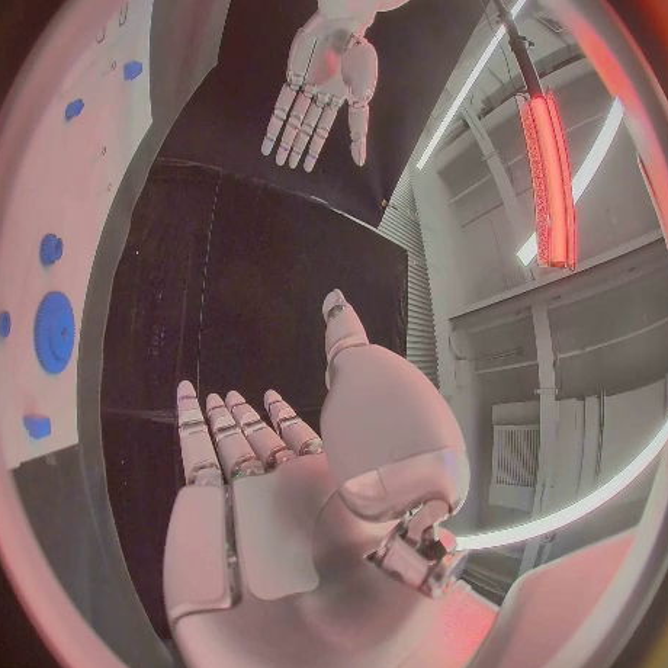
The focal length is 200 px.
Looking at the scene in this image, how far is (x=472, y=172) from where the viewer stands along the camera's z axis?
1.901 meters

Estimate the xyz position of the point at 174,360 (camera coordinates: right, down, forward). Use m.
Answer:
(-0.538, 0.071, 0.532)

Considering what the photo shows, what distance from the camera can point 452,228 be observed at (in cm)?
212.9

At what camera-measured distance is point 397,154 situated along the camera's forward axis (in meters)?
0.913

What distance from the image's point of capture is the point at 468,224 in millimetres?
2230

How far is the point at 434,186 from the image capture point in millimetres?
2019

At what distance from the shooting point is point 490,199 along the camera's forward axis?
1815 mm

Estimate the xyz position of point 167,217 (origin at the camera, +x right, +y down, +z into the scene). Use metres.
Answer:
(-0.622, -0.354, 0.526)

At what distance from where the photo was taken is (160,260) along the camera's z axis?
0.516m

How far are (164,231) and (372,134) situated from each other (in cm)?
101.3

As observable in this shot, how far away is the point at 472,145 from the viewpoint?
1.812m

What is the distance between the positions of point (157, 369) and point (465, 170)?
3.415 metres

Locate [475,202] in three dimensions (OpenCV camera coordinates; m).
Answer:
(1.911, -1.428, 2.020)

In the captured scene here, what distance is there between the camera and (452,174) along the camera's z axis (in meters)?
2.144
